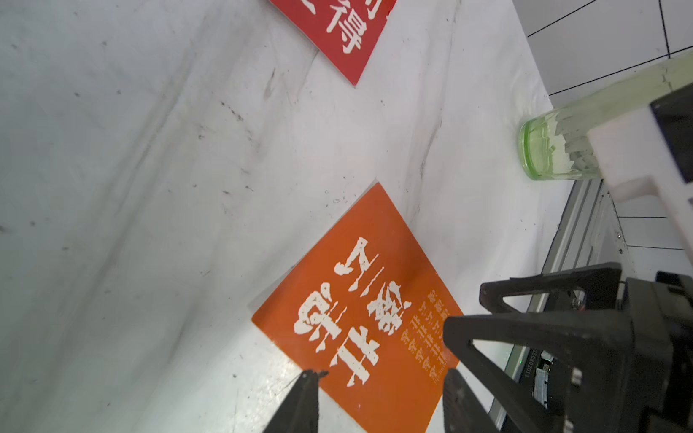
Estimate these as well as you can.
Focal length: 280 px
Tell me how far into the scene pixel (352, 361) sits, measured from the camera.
158 mm
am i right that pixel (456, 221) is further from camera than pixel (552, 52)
no
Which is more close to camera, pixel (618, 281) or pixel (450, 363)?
pixel (618, 281)
